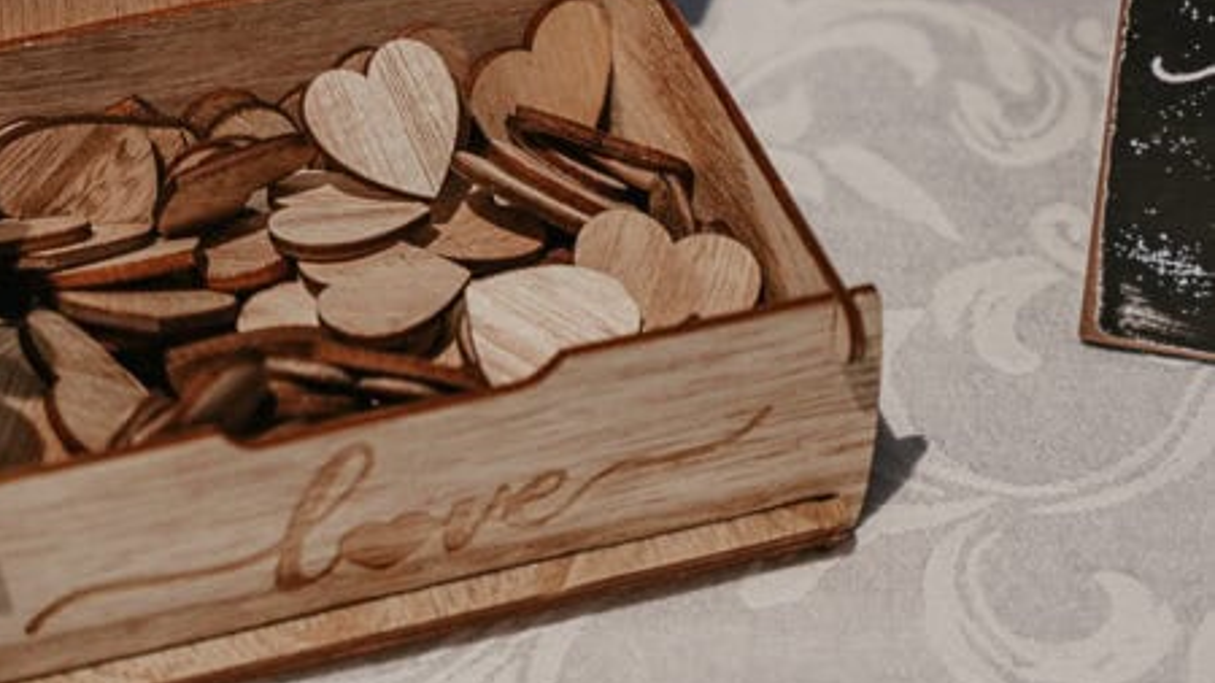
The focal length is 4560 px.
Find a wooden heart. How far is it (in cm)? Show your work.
Location: (152, 309)
Edge pixels: (68, 306), (233, 311)
Span in the image = √((233 - 68)² + (311 - 306)²) = 165 px
True span ≈ 2.8 cm
Distance from the camera = focal length × true span / span in the image = 4560 × 2.8 / 165 = 77.4 cm
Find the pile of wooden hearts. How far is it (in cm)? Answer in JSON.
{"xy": [292, 249], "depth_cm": 77.1}
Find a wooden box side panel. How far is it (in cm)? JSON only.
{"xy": [392, 498], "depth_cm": 71.8}
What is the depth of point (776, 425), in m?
0.733
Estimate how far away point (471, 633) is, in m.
0.747
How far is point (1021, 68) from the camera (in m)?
0.856
